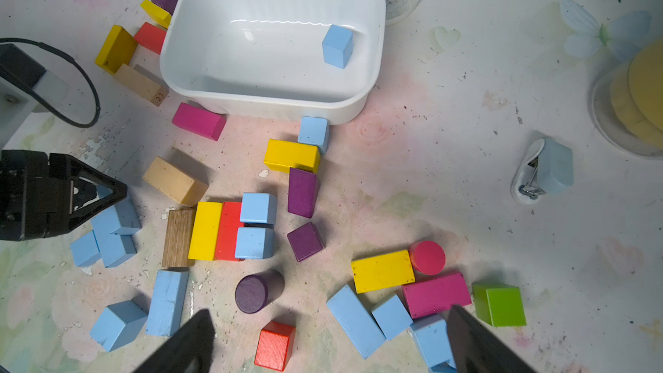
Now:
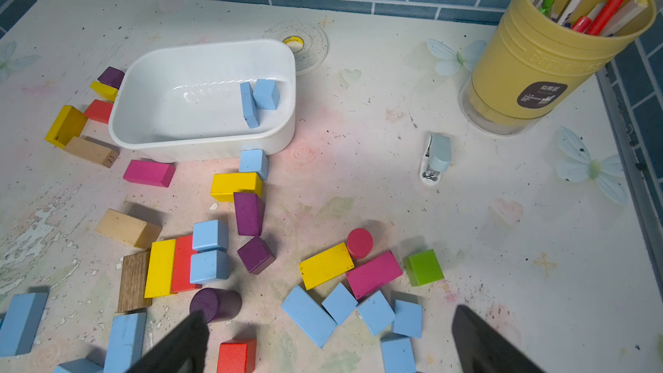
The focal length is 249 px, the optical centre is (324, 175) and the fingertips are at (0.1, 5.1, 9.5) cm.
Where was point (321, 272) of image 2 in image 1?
[376, 277]
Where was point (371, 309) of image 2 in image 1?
[429, 337]
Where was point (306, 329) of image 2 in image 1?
[350, 333]
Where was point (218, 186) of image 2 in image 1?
[273, 155]
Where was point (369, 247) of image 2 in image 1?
[440, 266]
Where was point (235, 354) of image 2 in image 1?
[275, 343]
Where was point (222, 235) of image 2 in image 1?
[271, 211]
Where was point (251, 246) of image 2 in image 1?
[303, 233]
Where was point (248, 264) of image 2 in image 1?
[299, 252]
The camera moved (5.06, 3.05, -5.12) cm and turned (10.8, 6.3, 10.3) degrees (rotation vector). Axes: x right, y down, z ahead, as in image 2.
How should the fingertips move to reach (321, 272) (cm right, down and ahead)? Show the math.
Match in image 1: (376, 277)
Lens distortion: small
Corrected for the turn = (376, 277) rotated by (-10.8, -6.3, -10.3) degrees = (375, 324)
Parallax in x = 375 - 321 = 54 px
Pixels from centre = 375 - 324 = 51 px
Depth = (focal length * move right - pixels from centre * move ahead) / parallax = (249 * 5.06 - 51 * (-5.12)) / 54 = (1259.94 - (-261.12)) / 54 = 1521.06 / 54 = 28.2 cm
Right of the camera: about -0.3 cm
Down from the camera: about 10.1 cm
Offset = (right, down, depth) - fingertips = (-0.3, 10.1, 28.2) - (0.1, 5.1, 9.5) = (-0.4, 5.0, 18.7) cm
Is that point where the fingertips would close? no
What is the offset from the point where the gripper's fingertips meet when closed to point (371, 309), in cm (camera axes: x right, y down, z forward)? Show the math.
Match in image 1: (429, 337)
Lens distortion: small
Corrected for the turn = (429, 337) rotated by (-10.8, -6.3, -10.3) degrees = (445, 380)
Parallax in x = 445 - 371 = 74 px
Pixels from centre = 445 - 324 = 121 px
Depth = (focal length * move right - pixels from centre * move ahead) / parallax = (249 * 5.06 - 121 * (-5.12)) / 74 = (1259.94 - (-619.52)) / 74 = 1879.46 / 74 = 25.4 cm
Right of the camera: about 4.8 cm
Down from the camera: about 12.7 cm
Offset = (right, down, depth) - fingertips = (4.8, 12.7, 25.4) - (0.1, 5.1, 9.5) = (4.7, 7.6, 15.9) cm
Is that point where the fingertips would close? no
